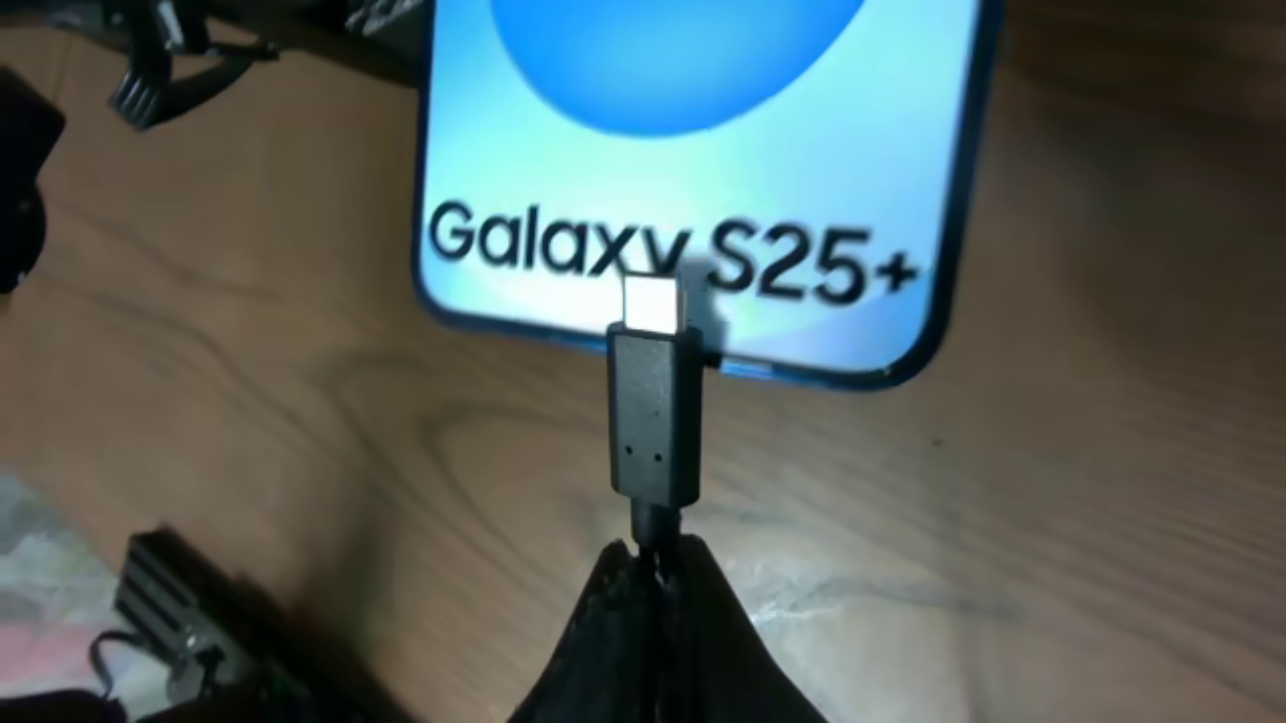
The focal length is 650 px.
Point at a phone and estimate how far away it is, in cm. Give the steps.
Location: (720, 141)
Endpoints: (419, 167), (967, 196)
Apparent size = √((967 − 419)² + (196 − 167)²) = 549 px
True size ≈ 7.3 cm
Distance = focal length × true size ÷ apparent size = 650 × 7.3 ÷ 549 = 8.6 cm
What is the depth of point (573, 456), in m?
0.32
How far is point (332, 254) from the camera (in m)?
0.42
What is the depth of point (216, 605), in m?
0.43
